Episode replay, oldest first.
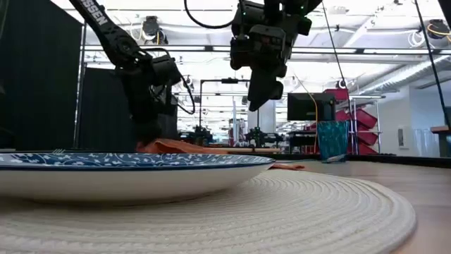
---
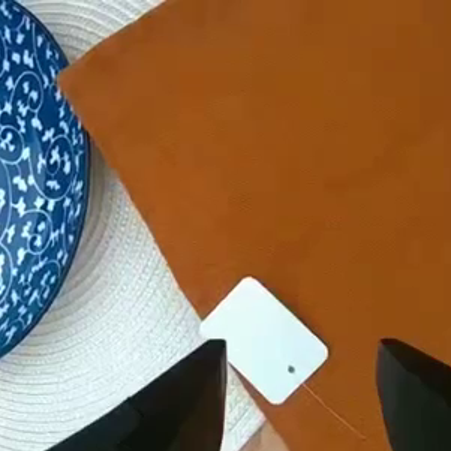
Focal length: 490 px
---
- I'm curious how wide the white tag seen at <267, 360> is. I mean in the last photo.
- 5.0 cm
